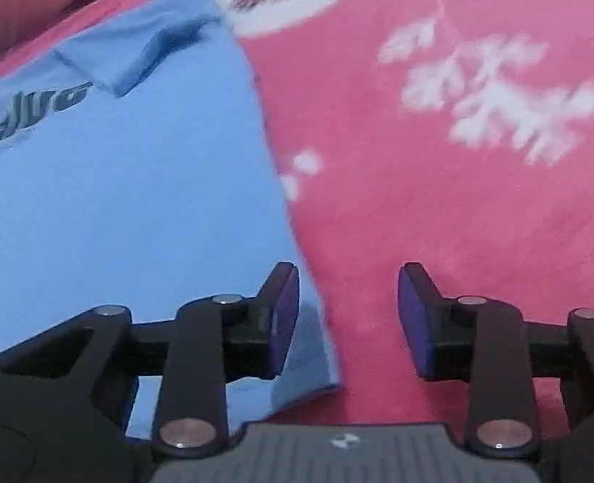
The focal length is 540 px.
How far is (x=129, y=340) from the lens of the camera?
0.09 metres

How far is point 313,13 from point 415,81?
156mm

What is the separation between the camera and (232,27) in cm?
41.2

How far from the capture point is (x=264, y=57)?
34.0cm

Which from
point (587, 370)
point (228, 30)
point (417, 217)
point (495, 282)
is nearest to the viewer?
point (587, 370)

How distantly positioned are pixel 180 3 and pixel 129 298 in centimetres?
32.6

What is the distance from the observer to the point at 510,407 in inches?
2.52

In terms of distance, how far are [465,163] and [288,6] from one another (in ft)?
0.86

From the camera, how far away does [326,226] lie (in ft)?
0.67

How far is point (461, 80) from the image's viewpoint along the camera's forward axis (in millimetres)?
234

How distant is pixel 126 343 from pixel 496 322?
65mm

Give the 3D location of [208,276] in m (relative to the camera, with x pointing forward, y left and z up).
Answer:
(0.205, 0.034, -0.014)

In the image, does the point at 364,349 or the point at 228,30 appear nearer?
the point at 364,349

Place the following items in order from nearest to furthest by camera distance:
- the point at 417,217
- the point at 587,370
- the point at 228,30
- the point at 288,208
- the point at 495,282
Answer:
the point at 587,370 < the point at 495,282 < the point at 417,217 < the point at 288,208 < the point at 228,30

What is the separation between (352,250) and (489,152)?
6.5 cm

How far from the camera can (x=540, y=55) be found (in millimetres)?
225

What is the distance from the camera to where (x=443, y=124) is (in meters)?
0.22

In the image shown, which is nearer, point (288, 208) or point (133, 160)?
point (288, 208)

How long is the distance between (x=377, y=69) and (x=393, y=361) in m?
0.17

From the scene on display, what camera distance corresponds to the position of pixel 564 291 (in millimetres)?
146

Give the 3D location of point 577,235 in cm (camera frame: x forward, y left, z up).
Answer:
(15.5, -8.9, -0.1)

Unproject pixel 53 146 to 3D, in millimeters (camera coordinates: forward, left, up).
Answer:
(366, 182, 64)
